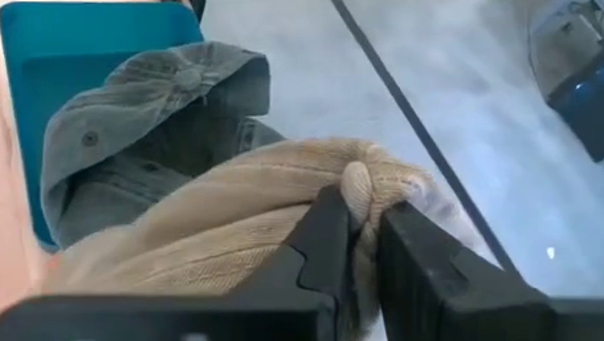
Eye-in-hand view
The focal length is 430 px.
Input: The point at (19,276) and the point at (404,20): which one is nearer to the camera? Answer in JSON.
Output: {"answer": "point at (19,276)"}
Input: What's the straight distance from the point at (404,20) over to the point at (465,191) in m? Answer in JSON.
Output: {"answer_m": 1.09}
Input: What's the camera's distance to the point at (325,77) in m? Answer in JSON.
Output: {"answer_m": 1.91}
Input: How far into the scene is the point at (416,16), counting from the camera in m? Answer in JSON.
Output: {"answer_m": 2.46}
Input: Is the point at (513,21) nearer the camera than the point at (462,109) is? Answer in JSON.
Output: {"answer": false}
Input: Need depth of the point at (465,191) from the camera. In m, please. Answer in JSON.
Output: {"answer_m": 1.87}
